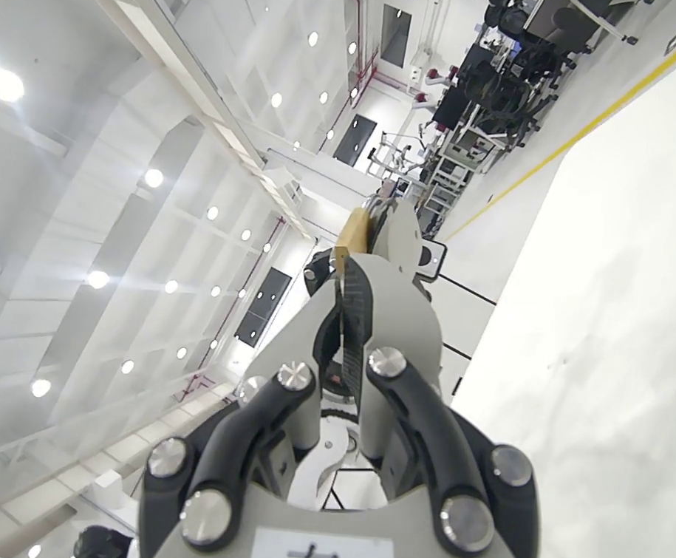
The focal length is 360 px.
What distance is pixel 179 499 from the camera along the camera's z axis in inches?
2.48

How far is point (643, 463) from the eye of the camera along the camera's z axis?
212 millimetres

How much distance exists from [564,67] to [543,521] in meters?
5.304

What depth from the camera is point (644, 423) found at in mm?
224

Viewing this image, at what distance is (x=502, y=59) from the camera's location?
420.7cm

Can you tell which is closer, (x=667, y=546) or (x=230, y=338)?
(x=667, y=546)

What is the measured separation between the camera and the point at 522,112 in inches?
163.06

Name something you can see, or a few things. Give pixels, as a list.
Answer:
- lock (352,229)

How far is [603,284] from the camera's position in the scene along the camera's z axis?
0.332 meters

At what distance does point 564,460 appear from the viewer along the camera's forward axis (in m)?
0.277

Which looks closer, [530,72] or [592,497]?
[592,497]

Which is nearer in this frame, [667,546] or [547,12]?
[667,546]

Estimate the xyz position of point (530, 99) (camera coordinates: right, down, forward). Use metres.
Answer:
(2.364, -2.191, 4.249)

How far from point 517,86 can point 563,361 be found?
489.9 cm

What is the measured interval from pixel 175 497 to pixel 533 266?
0.532 meters

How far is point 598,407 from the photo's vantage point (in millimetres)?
269

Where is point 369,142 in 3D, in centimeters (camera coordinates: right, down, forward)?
(64.6, -260.9, 665.0)

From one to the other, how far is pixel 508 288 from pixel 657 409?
0.336m
